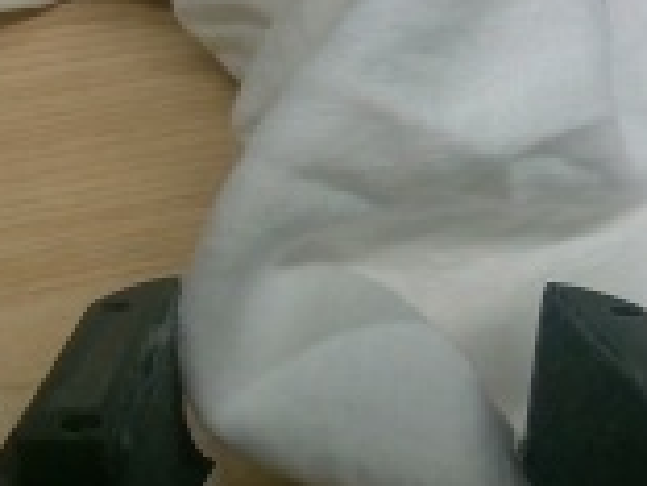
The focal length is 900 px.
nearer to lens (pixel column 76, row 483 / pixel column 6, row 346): pixel column 76, row 483
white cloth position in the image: column 375, row 247
